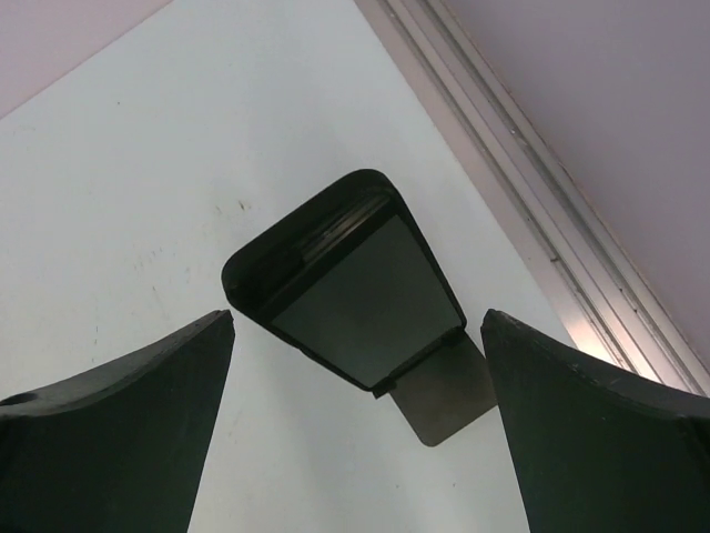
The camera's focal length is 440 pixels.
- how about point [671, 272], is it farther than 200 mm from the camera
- yes
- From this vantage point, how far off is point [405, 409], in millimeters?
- Around 307 mm.
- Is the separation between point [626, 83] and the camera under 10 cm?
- no
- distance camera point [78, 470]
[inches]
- Maybe 2.7 in.
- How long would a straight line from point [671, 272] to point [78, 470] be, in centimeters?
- Estimated: 33.6 cm.
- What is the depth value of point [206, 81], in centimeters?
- 40.4 cm, roughly.
